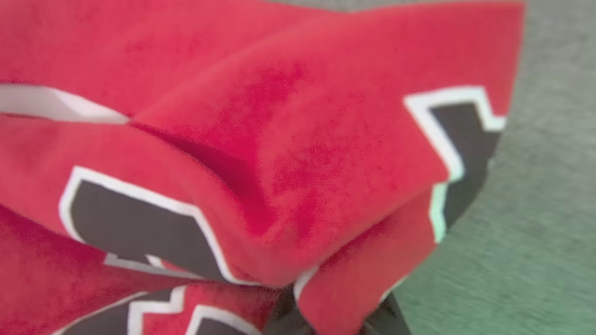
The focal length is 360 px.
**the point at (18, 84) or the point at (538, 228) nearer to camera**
point at (538, 228)

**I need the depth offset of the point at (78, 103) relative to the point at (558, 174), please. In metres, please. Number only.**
0.023

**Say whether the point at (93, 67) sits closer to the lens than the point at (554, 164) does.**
no

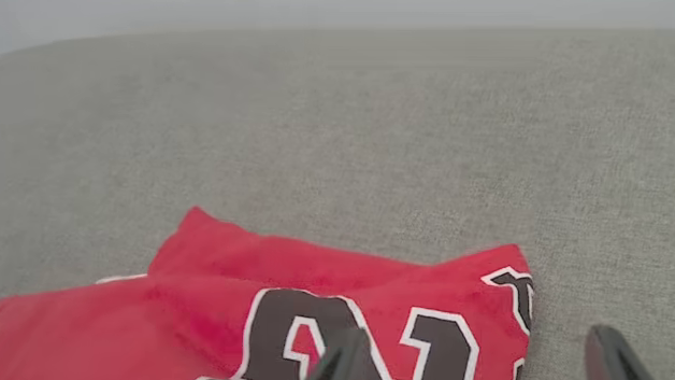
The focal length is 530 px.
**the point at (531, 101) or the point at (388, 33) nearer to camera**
point at (531, 101)

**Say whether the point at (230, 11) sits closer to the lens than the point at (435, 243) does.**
no

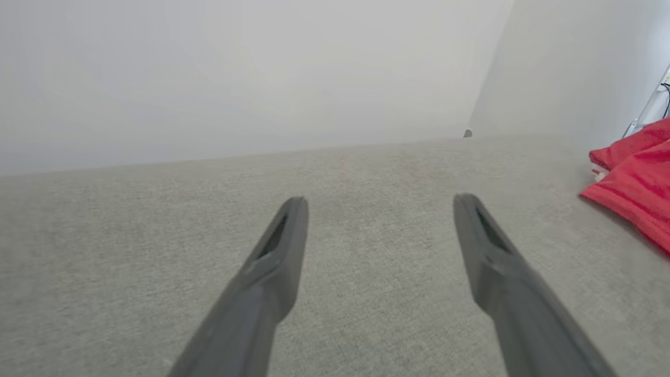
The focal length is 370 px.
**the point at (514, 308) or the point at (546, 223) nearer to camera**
point at (514, 308)

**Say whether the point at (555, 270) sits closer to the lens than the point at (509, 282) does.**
no

